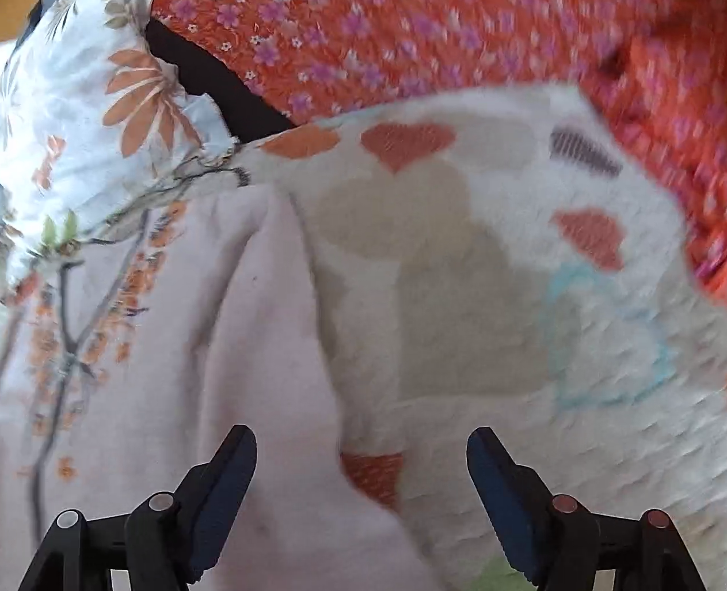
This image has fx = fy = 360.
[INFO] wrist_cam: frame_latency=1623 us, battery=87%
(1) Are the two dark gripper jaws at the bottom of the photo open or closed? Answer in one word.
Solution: Open
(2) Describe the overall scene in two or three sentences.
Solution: Several patterned fabrics are spread out together, including a pale quilt with hearts and other shapes, a pink cloth with a branch and orange blossom design, and a red floral fabric. A white pillow with orange flowers sits at the upper left. Two dark gripper fingers reach in from the bottom edge.
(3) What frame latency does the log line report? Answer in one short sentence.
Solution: The reported frame latency is 1623 us.
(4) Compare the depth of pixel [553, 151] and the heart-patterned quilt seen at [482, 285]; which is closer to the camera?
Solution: the heart-patterned quilt seen at [482, 285]
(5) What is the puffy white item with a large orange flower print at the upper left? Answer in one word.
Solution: Pillow
